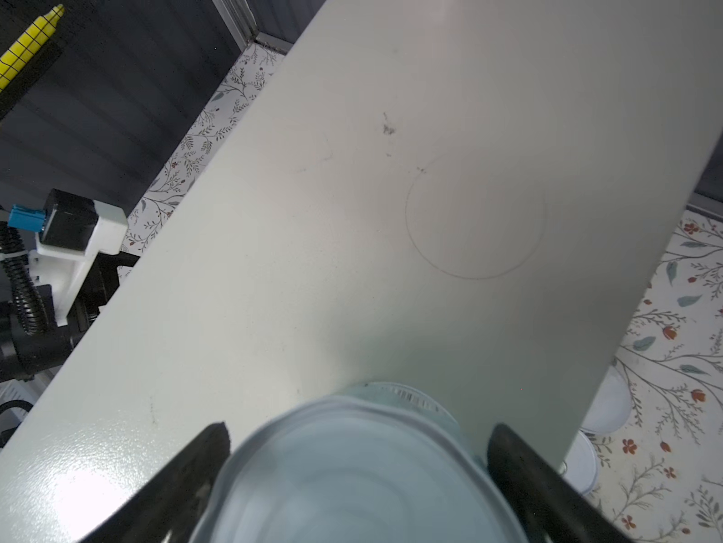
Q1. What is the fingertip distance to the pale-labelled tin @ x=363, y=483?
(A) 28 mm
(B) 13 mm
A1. (A)

